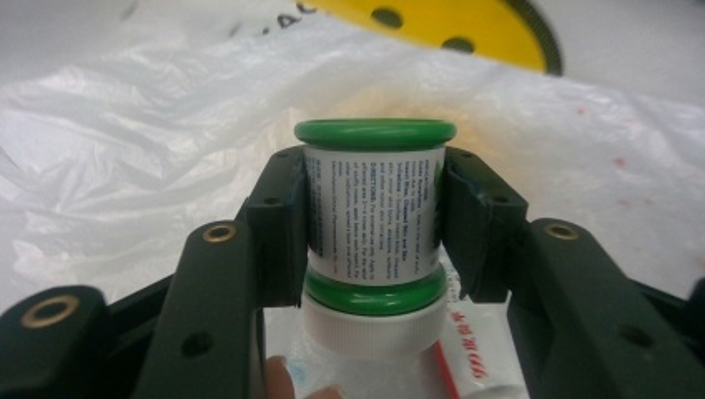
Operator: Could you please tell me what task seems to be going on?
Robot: Gripping a small container
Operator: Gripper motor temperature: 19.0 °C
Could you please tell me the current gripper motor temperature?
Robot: The gripper motor temperature is 19.0 °C.
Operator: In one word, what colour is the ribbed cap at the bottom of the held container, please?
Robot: White
Operator: What is the depth value of the small bottle at column 373, row 238? A rough figure will do.
Robot: That's 9 cm.
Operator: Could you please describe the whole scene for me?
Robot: A dark gripper is holding a small green and white container with a printed label and a ribbed white cap at the bottom. Behind it is a crinkled, whitish plastic surface, with part of a yellow design with dark spots at the top. A red and white item and some fingertips are partly visible below the container.
